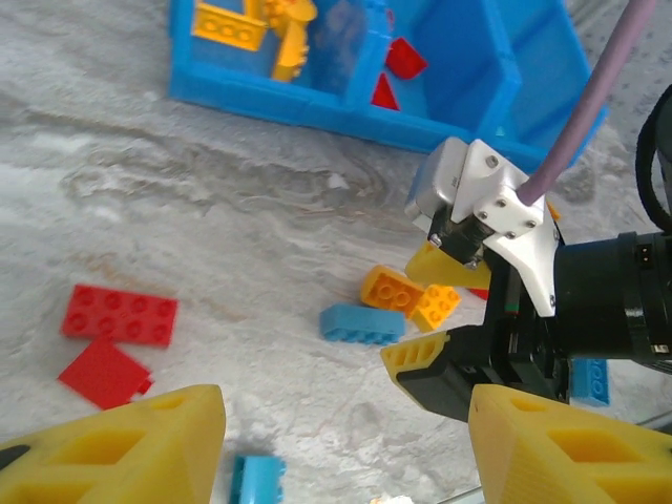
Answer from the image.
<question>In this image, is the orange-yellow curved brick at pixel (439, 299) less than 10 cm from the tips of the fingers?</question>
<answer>No.</answer>
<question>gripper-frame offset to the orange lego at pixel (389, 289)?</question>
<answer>Right: 3.7 cm, down: 10.9 cm and forward: 23.8 cm.</answer>
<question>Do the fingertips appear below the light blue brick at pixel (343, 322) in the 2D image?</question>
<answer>Yes.</answer>
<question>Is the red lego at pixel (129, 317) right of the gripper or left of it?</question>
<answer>Left.</answer>
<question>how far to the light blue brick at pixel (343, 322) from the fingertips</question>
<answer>22.5 cm.</answer>
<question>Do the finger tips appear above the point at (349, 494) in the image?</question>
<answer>Yes.</answer>
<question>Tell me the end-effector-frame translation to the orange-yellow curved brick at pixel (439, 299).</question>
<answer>Right: 8.6 cm, down: 13.1 cm and forward: 25.6 cm.</answer>
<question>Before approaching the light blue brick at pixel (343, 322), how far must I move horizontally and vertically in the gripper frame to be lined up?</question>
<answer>Left: 0.1 cm and down: 11.3 cm.</answer>
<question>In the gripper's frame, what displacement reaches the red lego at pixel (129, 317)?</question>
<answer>Left: 14.0 cm, down: 8.0 cm and forward: 15.0 cm.</answer>
